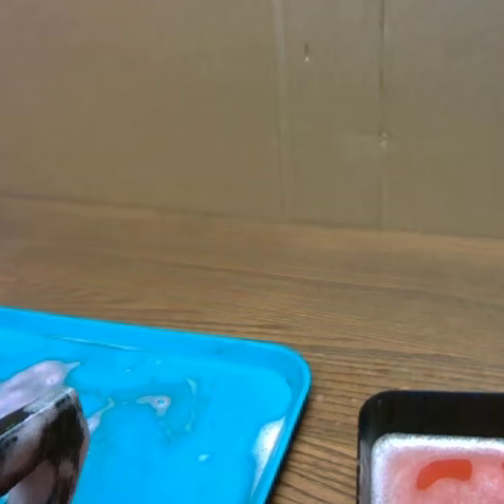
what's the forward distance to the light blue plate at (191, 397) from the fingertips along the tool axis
0.211 m

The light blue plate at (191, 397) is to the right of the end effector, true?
no

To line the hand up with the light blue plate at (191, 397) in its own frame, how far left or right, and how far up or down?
0.091 m to the left, then 0.192 m down

